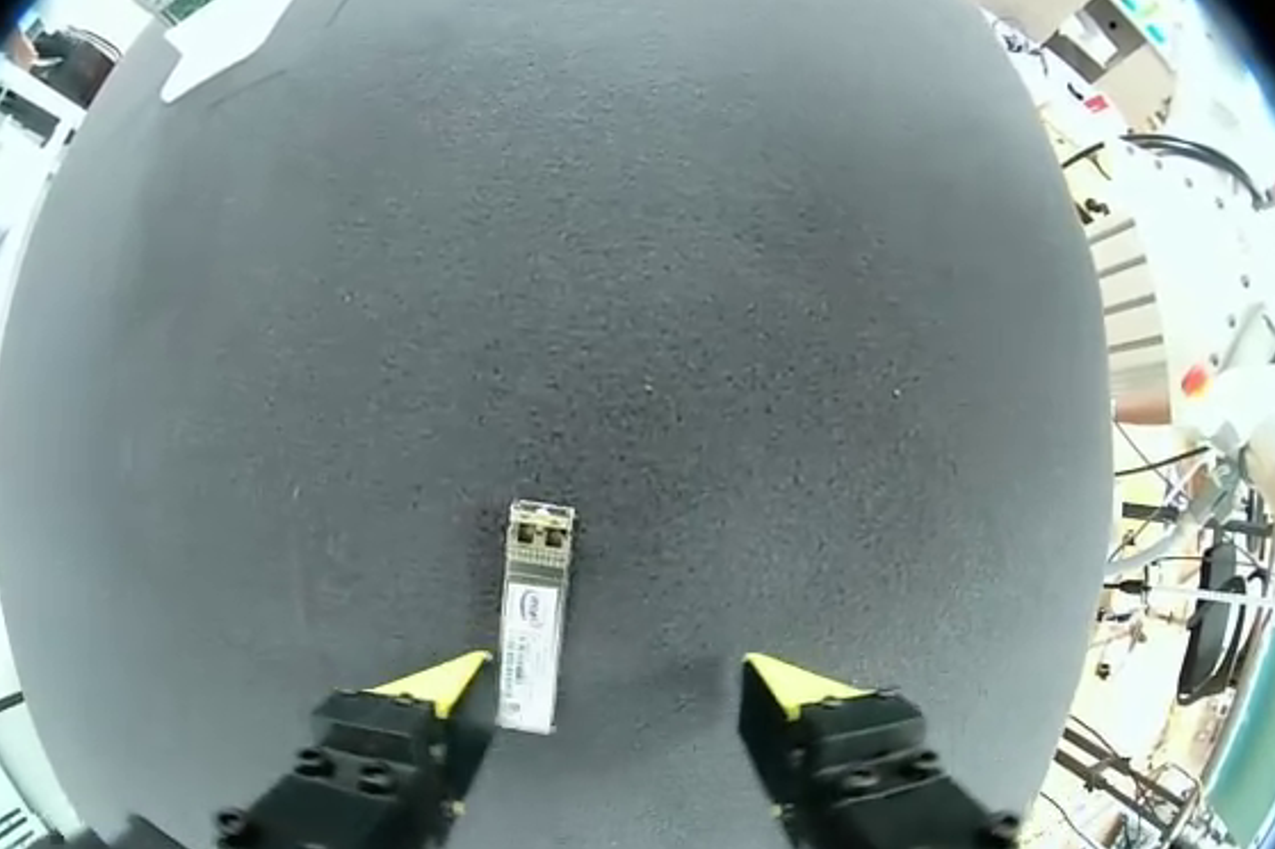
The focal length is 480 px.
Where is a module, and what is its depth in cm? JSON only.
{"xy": [530, 619], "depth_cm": 10.2}
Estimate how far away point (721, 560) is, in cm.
11.2
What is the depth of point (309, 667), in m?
0.11
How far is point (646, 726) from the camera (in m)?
0.11
